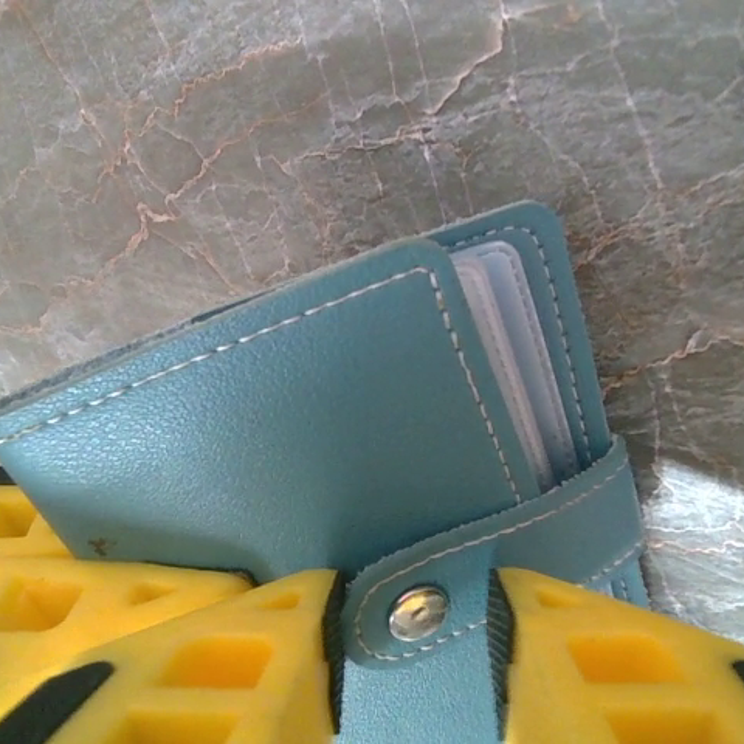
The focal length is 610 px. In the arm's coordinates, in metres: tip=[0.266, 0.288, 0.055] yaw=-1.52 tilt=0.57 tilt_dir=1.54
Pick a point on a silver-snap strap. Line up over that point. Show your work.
Silver-snap strap: at (431, 595)
Spot straight below the gripper: (422, 594)
Gap right in the picture ~ 0.003 m
Gap up in the picture ~ 0.002 m
Picture right, in the arm's axes = (cos(yaw), sin(yaw)) = (cos(-1.52), sin(-1.52)) = (0.051, -0.999)
Picture up, in the arm's axes = (-sin(yaw), cos(yaw)) = (0.999, 0.051)
Move = gap right * picture right + gap up * picture up = 0.003 * (0.051, -0.999) + 0.002 * (0.999, 0.051) = (0.002, -0.003) m
New position = tip + move = (0.266, 0.288) + (0.002, -0.003) = (0.268, 0.285) m
Length of the move = sqrt(0.002**2 + (-0.003)**2) = 0.004 m
Already lined up (within 0.02 m)? 0.004 < 0.02, so yes
